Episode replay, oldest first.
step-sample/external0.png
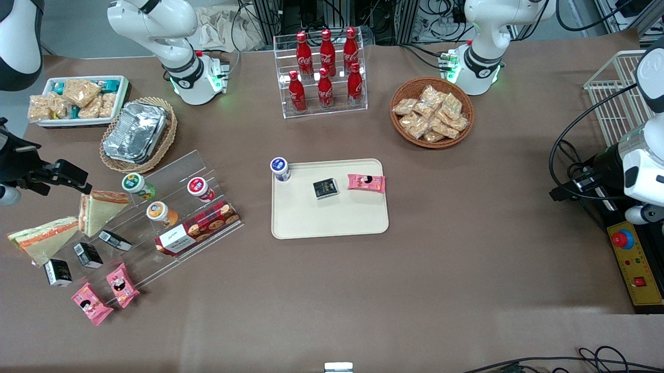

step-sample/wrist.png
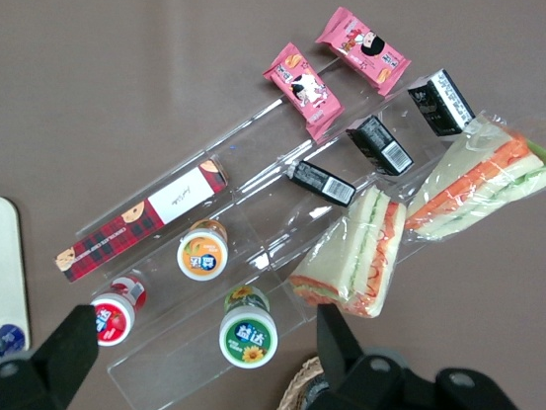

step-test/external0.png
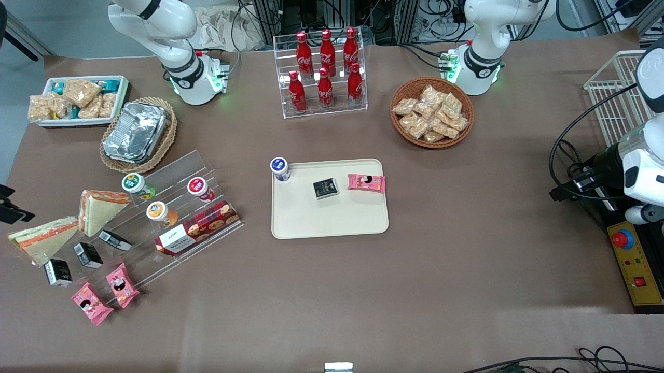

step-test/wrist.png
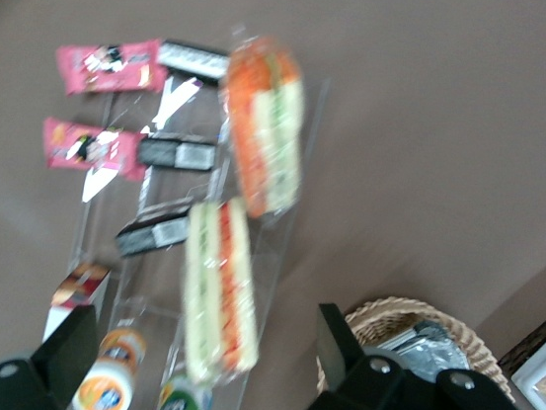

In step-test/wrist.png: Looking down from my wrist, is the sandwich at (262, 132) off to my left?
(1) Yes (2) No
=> 2
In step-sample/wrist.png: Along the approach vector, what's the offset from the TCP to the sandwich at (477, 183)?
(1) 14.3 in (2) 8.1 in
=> 2
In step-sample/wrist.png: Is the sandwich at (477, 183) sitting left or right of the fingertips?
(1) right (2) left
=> 1
